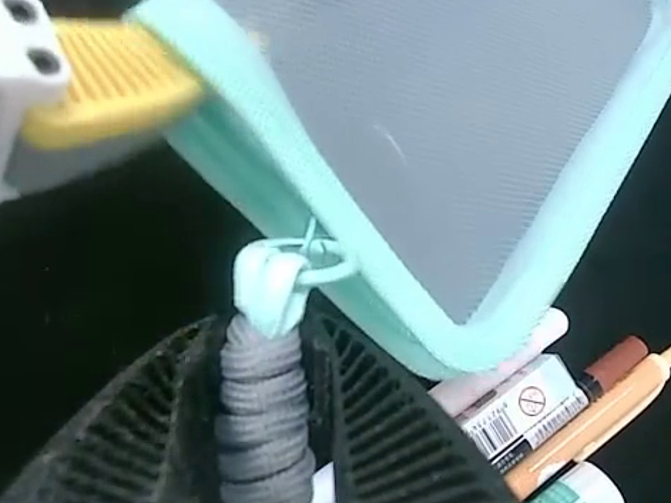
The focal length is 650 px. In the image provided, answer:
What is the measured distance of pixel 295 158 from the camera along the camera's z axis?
143 millimetres

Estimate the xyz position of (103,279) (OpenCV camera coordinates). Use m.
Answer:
(-0.077, 0.009, 0.213)

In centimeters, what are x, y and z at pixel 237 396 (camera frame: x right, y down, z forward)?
(-1.8, 2.6, 11.5)

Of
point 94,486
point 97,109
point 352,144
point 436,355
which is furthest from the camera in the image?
point 352,144

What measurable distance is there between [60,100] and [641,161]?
0.234 m

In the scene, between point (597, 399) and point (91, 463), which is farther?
point (597, 399)

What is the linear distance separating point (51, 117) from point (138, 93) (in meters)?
0.022

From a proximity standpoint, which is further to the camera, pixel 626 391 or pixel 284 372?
pixel 626 391

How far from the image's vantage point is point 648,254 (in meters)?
0.261

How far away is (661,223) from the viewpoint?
0.264 m

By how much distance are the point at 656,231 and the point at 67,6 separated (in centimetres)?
23.6

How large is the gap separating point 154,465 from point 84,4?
185mm

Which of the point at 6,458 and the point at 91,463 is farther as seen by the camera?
the point at 6,458

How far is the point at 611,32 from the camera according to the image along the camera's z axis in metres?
0.258

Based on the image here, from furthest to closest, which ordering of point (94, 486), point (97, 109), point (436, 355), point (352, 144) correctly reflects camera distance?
point (352, 144) > point (436, 355) > point (97, 109) > point (94, 486)

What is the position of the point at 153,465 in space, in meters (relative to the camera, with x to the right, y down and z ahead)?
(-0.026, 0.030, 0.090)

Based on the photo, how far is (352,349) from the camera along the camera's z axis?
116 millimetres

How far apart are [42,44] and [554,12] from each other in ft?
0.689

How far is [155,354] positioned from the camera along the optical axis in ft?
0.366

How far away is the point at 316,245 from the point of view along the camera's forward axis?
13.8 centimetres

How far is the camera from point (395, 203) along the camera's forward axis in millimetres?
219

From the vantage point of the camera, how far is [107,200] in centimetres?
21.6
